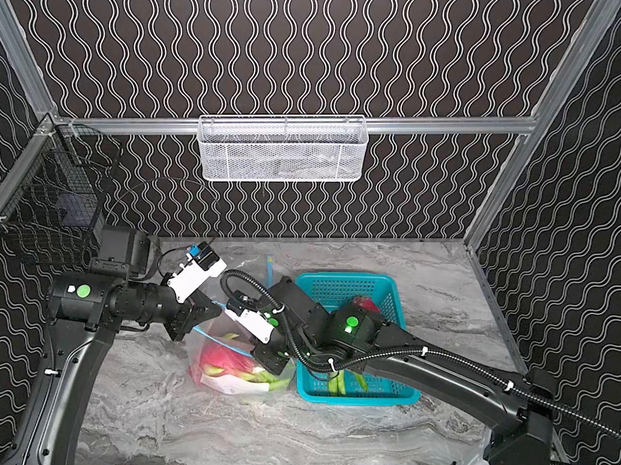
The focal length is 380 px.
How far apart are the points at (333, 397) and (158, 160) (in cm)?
77.5
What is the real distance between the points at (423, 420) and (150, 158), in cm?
96.5
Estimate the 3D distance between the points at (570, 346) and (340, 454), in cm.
56.6
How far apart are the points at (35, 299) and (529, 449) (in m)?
0.979
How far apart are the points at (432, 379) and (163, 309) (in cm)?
37.2
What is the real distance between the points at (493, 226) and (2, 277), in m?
1.304
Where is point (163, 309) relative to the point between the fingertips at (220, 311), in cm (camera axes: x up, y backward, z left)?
1.2, 10.6, 6.9
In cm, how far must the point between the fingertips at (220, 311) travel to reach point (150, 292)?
14.8
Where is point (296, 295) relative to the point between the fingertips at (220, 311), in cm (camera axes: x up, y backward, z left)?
3.2, 14.0, -12.3
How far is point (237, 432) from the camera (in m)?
0.858
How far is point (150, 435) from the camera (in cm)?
85.4
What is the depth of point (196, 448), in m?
0.836
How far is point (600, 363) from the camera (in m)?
0.763
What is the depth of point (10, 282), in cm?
80.7
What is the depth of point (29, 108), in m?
0.884
